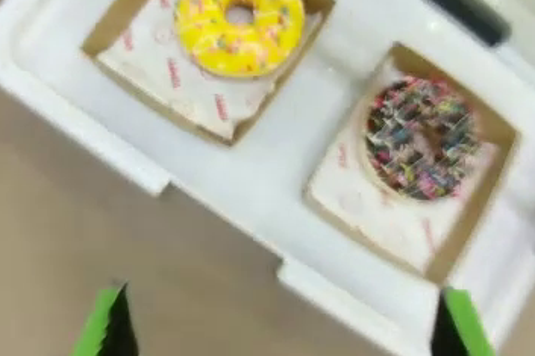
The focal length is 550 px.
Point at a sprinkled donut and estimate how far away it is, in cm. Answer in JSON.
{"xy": [420, 124], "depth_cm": 39.0}
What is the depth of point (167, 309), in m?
0.383
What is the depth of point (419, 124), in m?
0.388
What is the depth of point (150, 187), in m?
0.367
